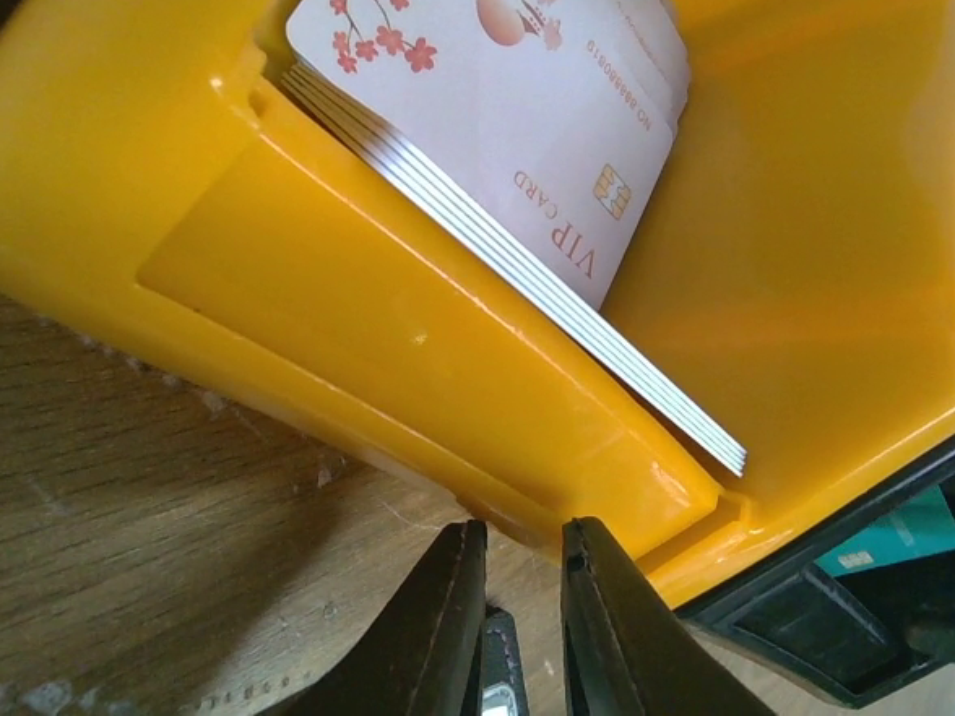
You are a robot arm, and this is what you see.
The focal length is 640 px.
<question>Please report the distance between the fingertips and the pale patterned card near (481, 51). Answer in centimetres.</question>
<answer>9.0</answer>
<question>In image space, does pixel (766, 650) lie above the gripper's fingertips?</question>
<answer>no</answer>
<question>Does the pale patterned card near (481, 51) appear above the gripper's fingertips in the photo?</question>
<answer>yes</answer>
